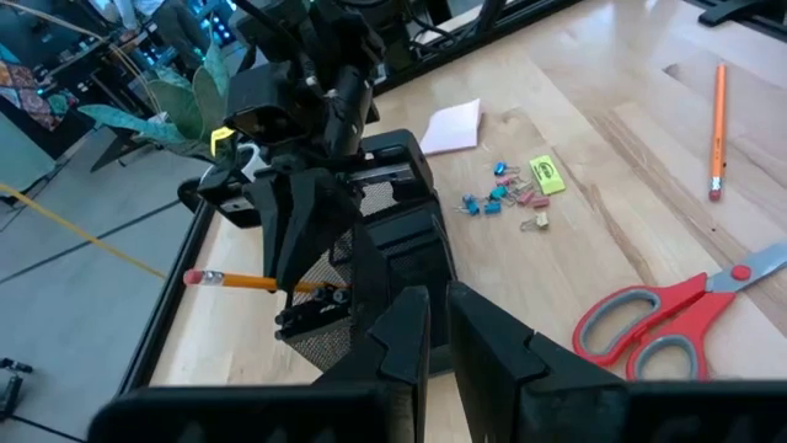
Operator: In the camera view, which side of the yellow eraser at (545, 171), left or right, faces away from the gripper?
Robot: right
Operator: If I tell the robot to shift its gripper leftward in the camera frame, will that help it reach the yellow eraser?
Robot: no
